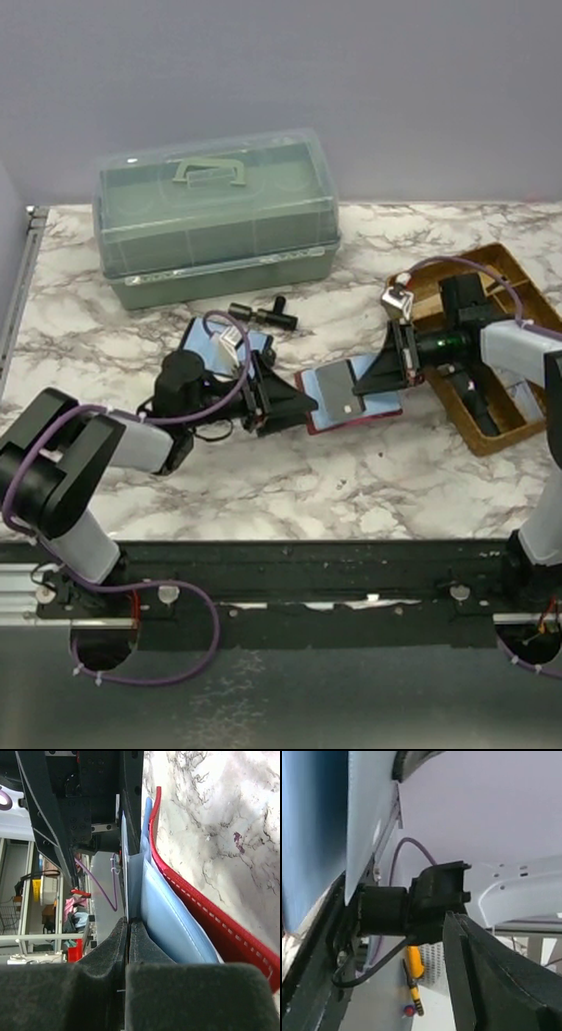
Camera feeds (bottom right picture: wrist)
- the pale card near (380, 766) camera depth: 15.5 centimetres
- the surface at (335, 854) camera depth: 18.0 centimetres
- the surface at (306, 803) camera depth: 13.2 centimetres
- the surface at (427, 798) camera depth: 77.4 centimetres
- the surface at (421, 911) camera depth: 48.6 centimetres
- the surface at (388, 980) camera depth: 75.8 centimetres
